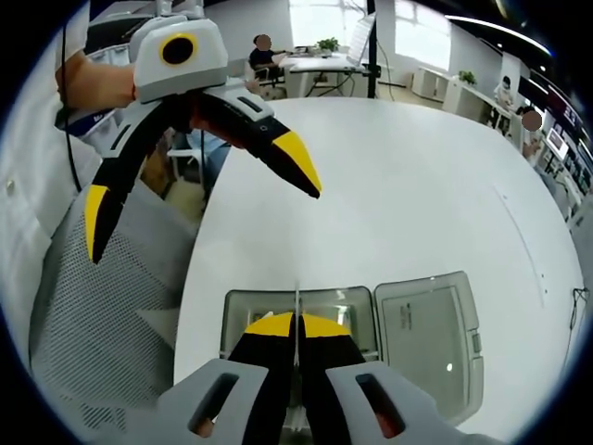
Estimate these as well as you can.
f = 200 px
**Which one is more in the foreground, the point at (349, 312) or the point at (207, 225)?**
The point at (349, 312) is in front.

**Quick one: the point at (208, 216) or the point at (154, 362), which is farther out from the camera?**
The point at (208, 216) is farther.

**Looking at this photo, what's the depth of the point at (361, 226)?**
Somewhere near 22.9 centimeters.

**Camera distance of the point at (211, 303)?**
It's 18.5 centimeters away.

